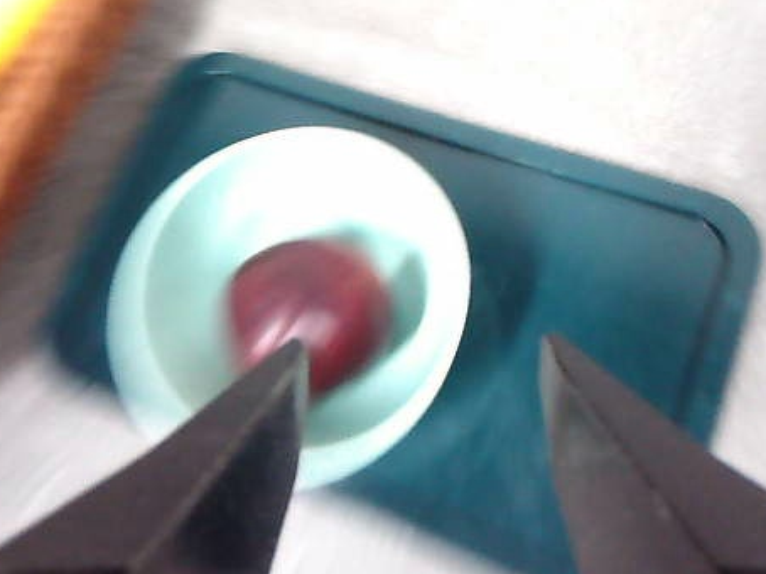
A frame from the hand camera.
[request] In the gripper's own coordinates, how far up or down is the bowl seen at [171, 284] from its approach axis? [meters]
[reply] down by 0.065
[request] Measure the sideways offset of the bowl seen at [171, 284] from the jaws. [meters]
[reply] left by 0.092
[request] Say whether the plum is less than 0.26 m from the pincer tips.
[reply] yes
